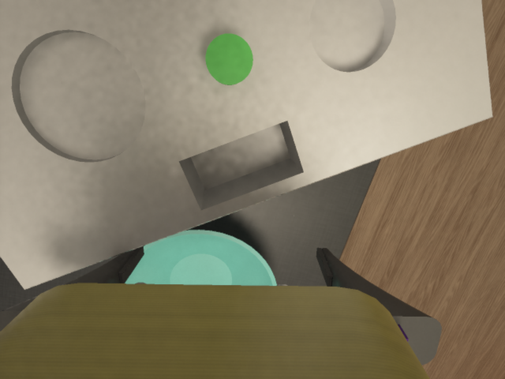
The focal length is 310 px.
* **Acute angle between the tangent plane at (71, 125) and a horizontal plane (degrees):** 0
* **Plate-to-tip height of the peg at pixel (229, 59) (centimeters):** 1
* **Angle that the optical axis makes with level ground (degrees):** 71
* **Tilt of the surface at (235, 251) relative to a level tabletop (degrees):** 42
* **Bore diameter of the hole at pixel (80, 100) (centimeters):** 4
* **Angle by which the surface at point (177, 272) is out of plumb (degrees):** 90
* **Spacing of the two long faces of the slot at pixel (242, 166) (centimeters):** 2
